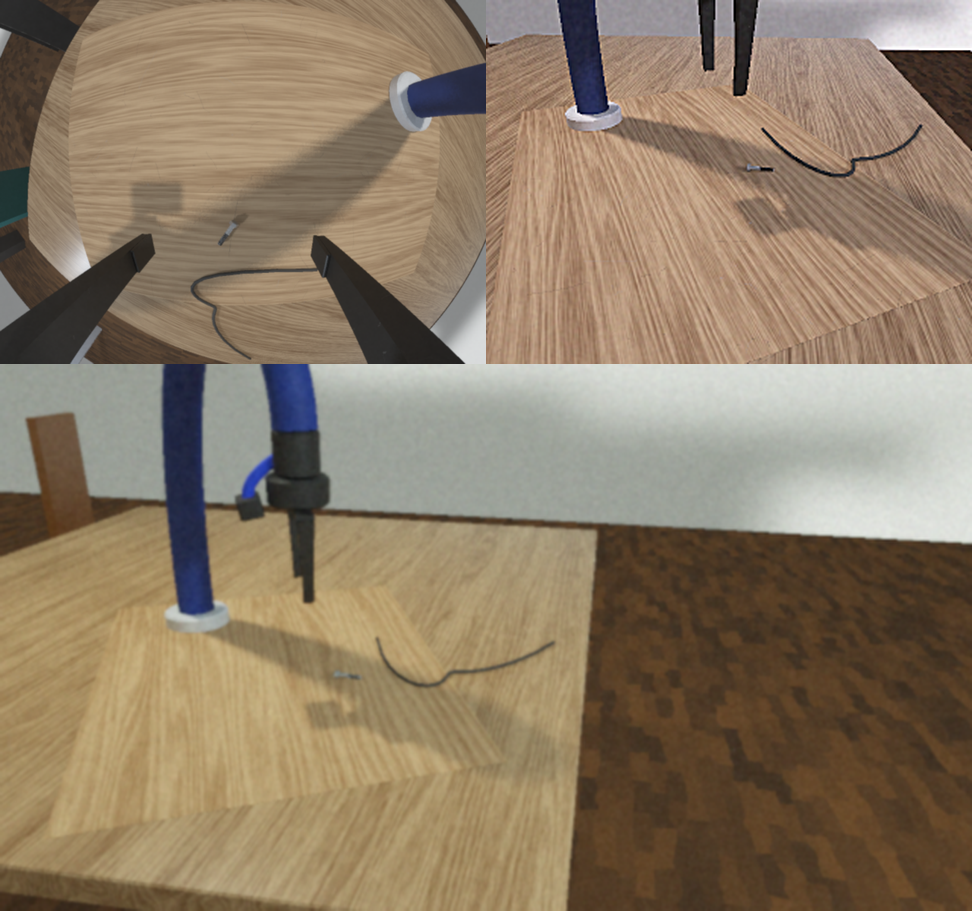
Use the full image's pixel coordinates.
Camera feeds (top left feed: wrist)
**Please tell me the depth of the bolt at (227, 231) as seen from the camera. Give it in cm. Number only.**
21.5

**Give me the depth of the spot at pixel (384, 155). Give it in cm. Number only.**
20.8

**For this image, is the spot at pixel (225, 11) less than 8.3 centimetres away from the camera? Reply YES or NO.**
NO

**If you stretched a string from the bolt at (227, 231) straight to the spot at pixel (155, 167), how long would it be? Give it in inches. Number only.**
4.5

